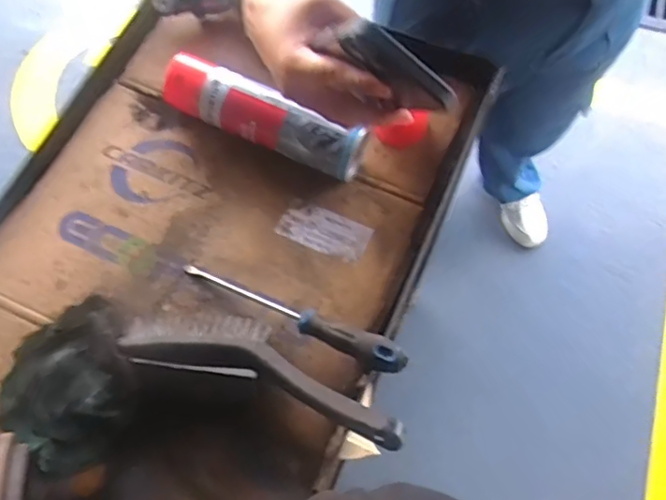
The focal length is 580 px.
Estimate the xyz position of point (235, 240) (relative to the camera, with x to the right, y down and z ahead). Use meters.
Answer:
(-0.110, -0.011, 0.653)

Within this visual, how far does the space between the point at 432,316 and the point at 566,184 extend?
19.29 inches

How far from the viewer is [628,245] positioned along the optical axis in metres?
1.44

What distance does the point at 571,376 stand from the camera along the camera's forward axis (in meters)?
1.48

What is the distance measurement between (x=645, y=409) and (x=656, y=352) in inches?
5.48

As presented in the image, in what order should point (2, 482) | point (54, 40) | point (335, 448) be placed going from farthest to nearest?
point (54, 40), point (335, 448), point (2, 482)

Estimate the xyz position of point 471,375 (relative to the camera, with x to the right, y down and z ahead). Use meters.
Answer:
(0.379, 0.340, 1.582)

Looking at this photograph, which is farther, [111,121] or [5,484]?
[111,121]

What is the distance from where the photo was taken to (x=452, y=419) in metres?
1.60

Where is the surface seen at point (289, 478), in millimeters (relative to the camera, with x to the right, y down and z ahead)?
(-41, 218, 552)

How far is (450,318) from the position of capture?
5.191 ft

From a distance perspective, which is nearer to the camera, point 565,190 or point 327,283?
point 327,283

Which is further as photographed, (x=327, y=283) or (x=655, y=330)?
(x=655, y=330)

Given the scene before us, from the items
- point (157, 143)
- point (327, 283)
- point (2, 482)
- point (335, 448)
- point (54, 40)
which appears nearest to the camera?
point (2, 482)

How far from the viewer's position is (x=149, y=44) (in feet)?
2.49

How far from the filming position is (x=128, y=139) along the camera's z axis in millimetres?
700

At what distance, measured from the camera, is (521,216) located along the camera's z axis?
1.47 metres

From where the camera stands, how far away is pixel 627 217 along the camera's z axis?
148.3cm

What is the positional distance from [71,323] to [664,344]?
1353mm

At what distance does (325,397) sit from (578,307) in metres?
1.13

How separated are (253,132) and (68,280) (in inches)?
10.12

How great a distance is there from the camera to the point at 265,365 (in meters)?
0.56

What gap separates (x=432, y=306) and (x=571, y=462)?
521 millimetres
